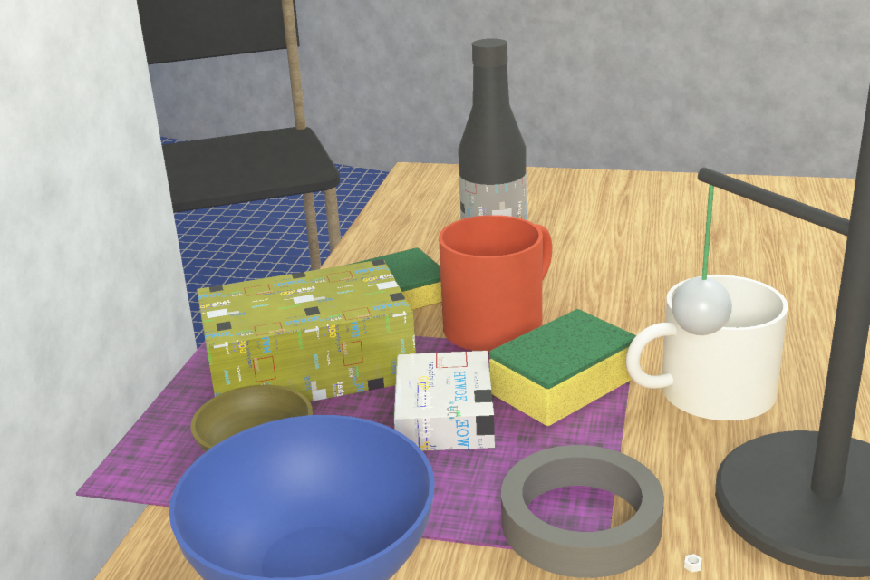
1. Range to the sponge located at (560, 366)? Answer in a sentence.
The camera sees the sponge located at (560, 366) at a depth of 0.776 m.
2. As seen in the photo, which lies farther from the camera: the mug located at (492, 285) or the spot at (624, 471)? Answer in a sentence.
Between the spot at (624, 471) and the mug located at (492, 285), the one that lies farther from the camera is the mug located at (492, 285).
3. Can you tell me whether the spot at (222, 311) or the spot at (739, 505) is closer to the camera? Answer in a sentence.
Of the spot at (222, 311) and the spot at (739, 505), nearest the camera position is the spot at (739, 505).
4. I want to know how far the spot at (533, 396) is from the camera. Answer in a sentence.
The range from the camera to the spot at (533, 396) is 0.775 m.
